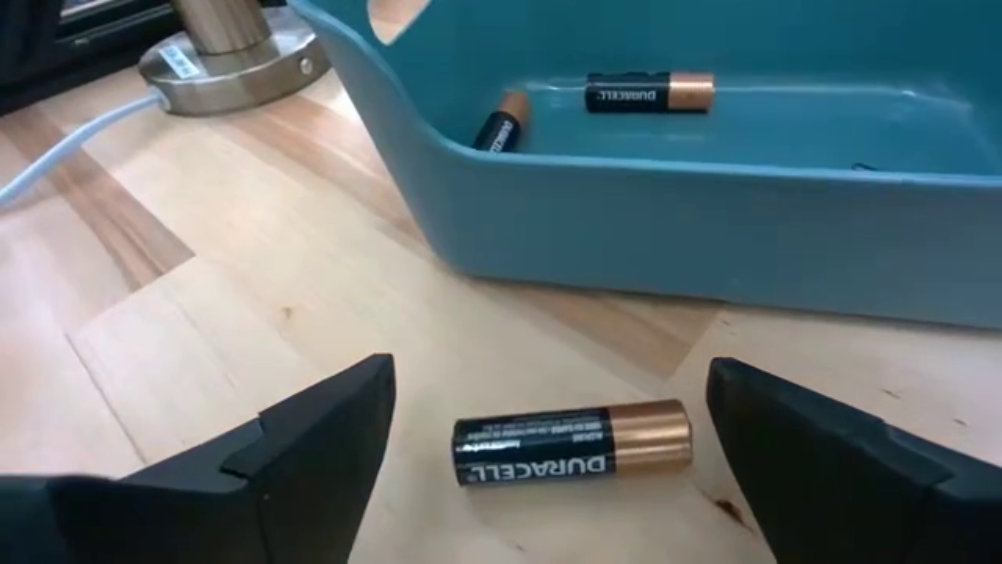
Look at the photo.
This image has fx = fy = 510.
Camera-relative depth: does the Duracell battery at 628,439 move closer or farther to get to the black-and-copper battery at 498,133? farther
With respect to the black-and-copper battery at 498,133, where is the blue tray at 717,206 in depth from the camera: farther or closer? closer
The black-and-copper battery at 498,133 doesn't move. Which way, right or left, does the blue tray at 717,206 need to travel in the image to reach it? left
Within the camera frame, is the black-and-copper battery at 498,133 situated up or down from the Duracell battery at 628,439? up
